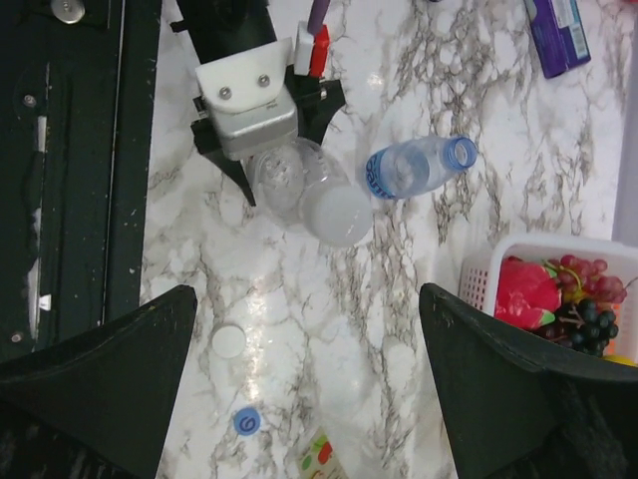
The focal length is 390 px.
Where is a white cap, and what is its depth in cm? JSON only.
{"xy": [337, 210], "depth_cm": 18.7}
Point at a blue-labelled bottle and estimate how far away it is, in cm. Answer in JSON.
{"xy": [411, 169], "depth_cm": 39.8}
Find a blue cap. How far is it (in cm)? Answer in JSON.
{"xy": [460, 152], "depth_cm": 35.7}
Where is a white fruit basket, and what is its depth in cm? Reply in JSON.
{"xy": [532, 246], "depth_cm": 47.1}
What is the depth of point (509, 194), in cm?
57.2
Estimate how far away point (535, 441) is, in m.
0.069
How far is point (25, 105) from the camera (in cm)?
38.8
